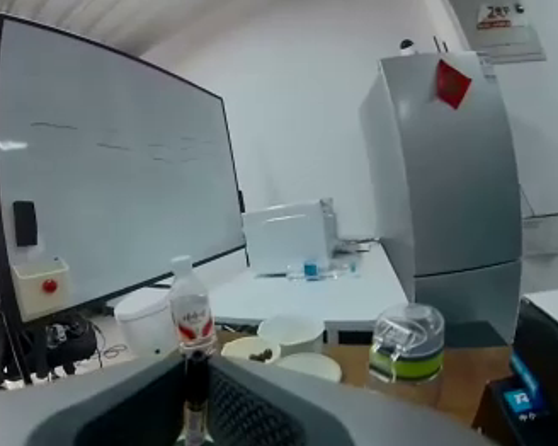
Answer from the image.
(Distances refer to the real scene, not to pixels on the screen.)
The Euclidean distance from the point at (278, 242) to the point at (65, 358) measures 122.2 cm.
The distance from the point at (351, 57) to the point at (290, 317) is 172.6 cm.
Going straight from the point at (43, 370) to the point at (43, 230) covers 92.0 cm.
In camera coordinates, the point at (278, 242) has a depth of 96.1 cm.
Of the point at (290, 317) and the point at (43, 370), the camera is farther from the point at (43, 370).
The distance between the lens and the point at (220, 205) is 129.7 cm.
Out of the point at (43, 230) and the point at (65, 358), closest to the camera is the point at (43, 230).
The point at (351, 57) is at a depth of 157.1 cm.
